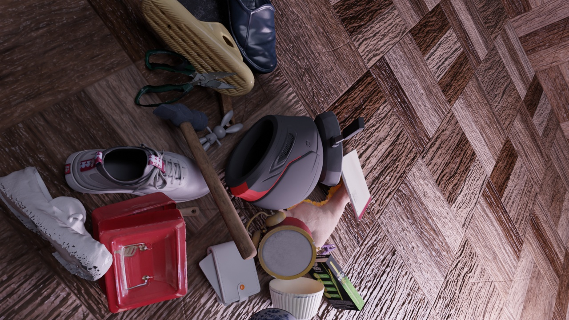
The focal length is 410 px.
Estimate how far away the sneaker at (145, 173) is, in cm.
70.6
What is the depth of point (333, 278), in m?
0.924
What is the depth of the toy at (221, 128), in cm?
85.1
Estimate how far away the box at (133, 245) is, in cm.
65.3
